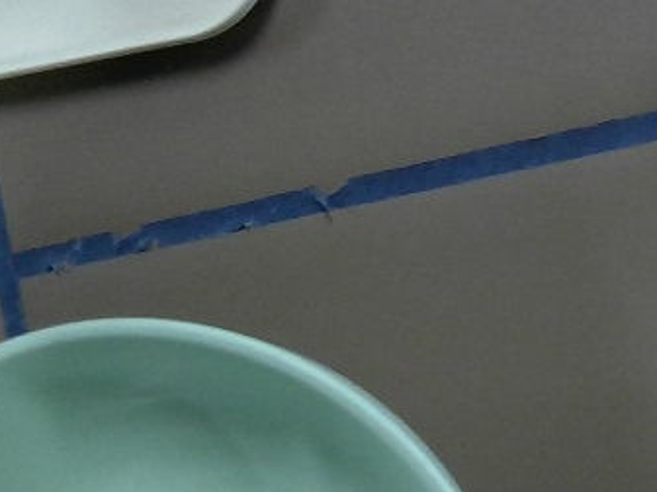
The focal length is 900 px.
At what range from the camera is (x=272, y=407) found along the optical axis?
0.622 feet

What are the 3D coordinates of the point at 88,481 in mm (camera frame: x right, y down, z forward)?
(-51, 51, 204)

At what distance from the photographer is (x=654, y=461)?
11.24 inches

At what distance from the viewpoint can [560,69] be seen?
0.291 metres

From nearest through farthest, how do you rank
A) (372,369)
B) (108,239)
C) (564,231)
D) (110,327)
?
(110,327) → (564,231) → (372,369) → (108,239)

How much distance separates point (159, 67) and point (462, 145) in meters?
0.115

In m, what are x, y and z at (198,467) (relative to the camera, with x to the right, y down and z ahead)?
(-0.027, 0.048, 0.200)

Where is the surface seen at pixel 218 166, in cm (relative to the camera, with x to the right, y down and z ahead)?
(-3.9, -2.8, 32.9)

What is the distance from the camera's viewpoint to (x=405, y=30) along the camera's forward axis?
1.007 feet

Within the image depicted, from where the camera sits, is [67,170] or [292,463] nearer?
[292,463]

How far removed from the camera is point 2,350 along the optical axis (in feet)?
0.613

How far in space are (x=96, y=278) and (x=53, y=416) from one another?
0.502 ft

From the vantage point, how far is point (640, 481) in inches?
11.30

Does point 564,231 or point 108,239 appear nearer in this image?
point 564,231

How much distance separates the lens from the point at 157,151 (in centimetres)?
33.6

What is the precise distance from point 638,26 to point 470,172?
7.3 cm

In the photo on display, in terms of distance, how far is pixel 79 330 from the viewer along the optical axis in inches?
7.27

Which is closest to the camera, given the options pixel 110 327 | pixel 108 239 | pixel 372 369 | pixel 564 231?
pixel 110 327

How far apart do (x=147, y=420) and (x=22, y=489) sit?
3.1cm

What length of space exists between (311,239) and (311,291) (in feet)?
0.061

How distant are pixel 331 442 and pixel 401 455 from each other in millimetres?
17

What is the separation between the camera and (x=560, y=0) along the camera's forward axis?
0.290 m

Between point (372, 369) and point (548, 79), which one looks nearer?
point (548, 79)
